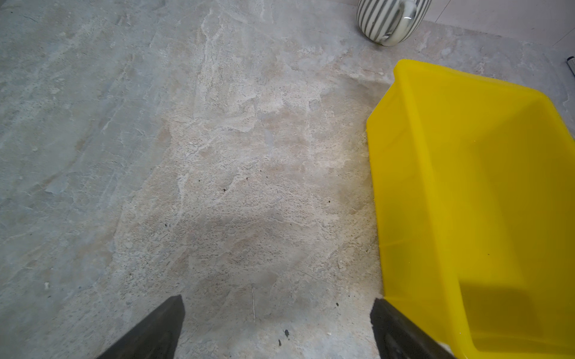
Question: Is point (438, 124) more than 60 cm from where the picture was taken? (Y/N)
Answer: N

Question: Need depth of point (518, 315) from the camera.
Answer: about 19.6 cm

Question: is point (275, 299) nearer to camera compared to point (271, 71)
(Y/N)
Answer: Y

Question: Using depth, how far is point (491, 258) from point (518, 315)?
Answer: about 5.0 cm

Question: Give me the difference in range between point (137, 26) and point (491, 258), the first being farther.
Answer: about 4.4 cm

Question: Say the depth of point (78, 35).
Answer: about 23.7 cm

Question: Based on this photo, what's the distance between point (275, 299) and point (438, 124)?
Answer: about 27.0 cm

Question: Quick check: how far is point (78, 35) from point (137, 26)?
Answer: about 6.4 cm

